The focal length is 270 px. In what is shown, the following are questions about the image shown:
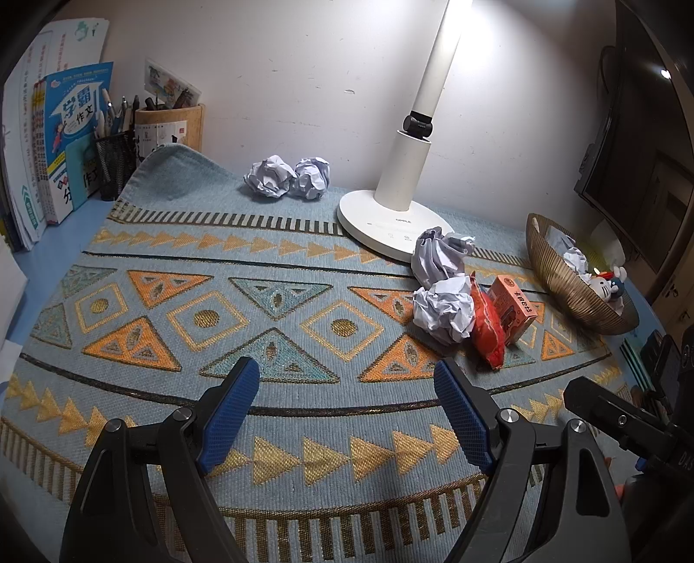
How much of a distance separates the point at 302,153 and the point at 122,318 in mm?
305

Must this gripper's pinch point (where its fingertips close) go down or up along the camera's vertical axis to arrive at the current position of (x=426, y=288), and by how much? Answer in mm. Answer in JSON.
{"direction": "up", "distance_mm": 36}

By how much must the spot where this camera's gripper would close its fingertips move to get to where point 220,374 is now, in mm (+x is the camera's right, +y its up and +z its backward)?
(-74, -17, -13)

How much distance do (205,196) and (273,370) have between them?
25.5 centimetres

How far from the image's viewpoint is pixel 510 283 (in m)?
0.223

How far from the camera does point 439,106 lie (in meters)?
0.302

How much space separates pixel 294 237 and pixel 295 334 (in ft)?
0.402

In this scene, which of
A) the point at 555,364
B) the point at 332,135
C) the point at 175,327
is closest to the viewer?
the point at 175,327

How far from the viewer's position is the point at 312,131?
1.044 ft

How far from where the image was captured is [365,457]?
126 mm

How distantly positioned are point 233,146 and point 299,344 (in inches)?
11.87

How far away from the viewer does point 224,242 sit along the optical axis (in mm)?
234

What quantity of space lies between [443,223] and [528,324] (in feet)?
0.626

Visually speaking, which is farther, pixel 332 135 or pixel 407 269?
pixel 332 135

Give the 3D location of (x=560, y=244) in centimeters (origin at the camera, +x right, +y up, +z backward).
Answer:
(38.0, 7.8, -34.9)

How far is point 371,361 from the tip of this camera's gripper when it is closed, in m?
0.052

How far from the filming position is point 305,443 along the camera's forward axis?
126mm

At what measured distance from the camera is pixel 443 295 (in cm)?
18.8

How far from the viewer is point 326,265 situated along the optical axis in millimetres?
242

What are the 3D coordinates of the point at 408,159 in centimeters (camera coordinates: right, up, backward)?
(7.8, 15.6, -28.6)

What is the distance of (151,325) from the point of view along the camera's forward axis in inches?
5.92

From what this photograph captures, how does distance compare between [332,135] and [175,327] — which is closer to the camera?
[175,327]

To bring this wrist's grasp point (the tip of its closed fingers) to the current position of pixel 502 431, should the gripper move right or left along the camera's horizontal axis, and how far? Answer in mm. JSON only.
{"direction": "right", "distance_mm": 50}

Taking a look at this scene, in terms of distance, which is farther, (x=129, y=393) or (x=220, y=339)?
(x=220, y=339)

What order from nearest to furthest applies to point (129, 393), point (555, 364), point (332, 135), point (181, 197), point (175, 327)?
point (129, 393) < point (175, 327) < point (555, 364) < point (181, 197) < point (332, 135)

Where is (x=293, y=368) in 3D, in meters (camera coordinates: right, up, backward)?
(-0.031, -0.050, -0.159)

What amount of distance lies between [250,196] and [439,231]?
230 millimetres
